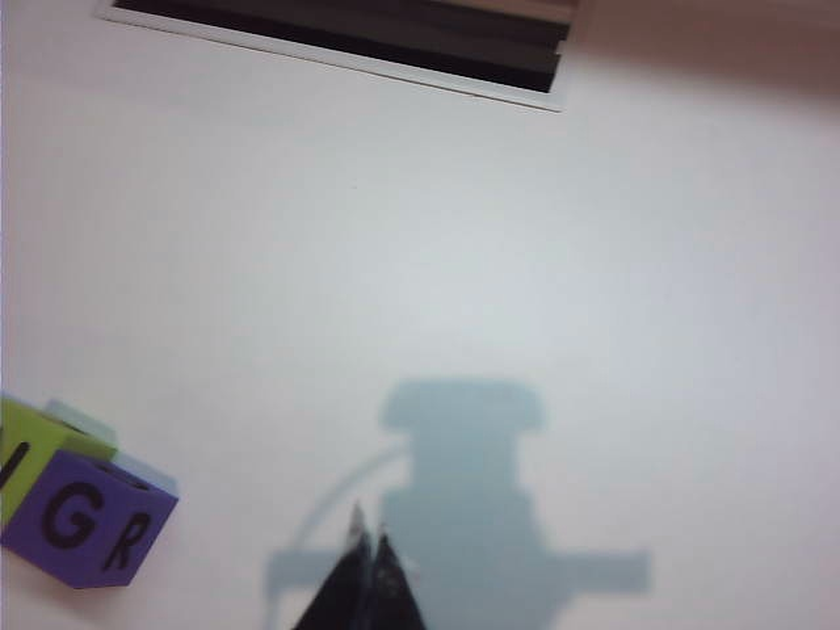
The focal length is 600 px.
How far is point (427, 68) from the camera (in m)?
0.457
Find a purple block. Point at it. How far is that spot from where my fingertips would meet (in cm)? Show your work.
Where the fingertips would meet: at (371, 545), depth ≈ 9.6 cm
Purple block: at (88, 521), depth ≈ 29.4 cm
Ahead = object depth - fingertip depth = 29.4 - 9.6 = 19.8 cm
Right of the fingertips ≈ -15.7 cm
Down from the fingertips ≈ 6.5 cm
Total distance = √(ahead² + right² + down²) = √(19.8² + (-15.7)² + 6.5²) = 26.1 cm
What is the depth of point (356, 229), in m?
0.407
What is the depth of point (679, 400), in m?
0.351
